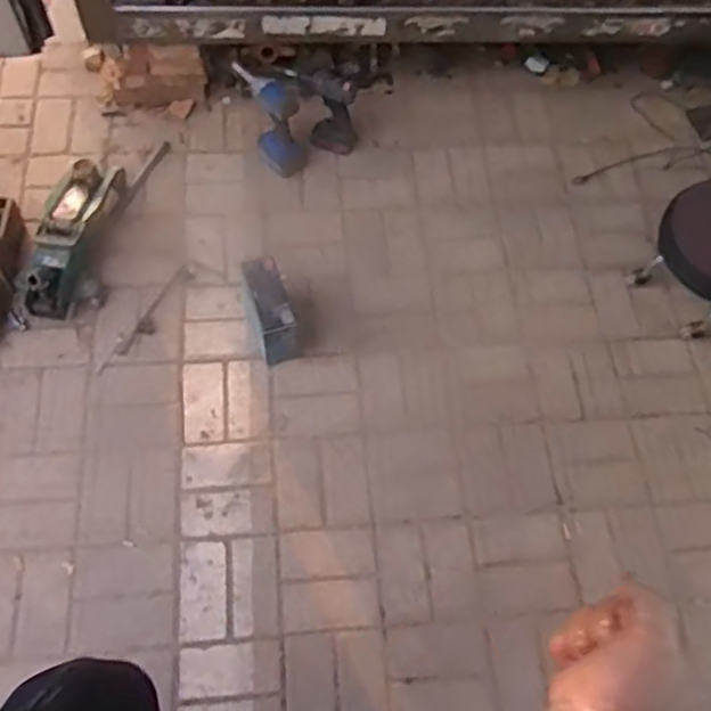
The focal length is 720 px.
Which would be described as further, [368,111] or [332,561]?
[368,111]

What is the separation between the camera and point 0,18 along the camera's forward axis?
4.693 feet

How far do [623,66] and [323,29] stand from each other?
2.945 ft

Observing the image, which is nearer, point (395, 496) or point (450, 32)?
point (395, 496)

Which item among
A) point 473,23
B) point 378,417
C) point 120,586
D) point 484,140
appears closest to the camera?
point 120,586

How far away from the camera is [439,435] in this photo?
153.2cm

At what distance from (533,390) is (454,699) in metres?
0.656

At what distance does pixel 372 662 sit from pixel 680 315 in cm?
102.6

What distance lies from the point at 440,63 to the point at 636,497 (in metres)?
1.260

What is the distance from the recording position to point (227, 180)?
5.900 feet

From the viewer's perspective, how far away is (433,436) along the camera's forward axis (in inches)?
60.16

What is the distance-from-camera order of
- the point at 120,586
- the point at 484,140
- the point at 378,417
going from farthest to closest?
the point at 484,140, the point at 378,417, the point at 120,586

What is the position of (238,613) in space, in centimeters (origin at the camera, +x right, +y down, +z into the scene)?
(-22.3, 49.3, 136.9)

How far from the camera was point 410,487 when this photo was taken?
1482mm

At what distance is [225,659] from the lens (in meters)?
1.331

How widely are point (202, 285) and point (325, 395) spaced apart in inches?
15.49

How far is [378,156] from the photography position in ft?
6.042

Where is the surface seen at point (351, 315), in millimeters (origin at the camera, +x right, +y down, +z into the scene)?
(-9, -93, 1655)

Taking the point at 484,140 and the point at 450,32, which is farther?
the point at 484,140

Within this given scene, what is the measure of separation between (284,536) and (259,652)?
0.714 ft

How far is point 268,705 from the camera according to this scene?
4.264ft

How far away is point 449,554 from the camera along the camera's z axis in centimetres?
144.1

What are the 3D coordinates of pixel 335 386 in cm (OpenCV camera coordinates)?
(-4.3, 6.8, 156.1)
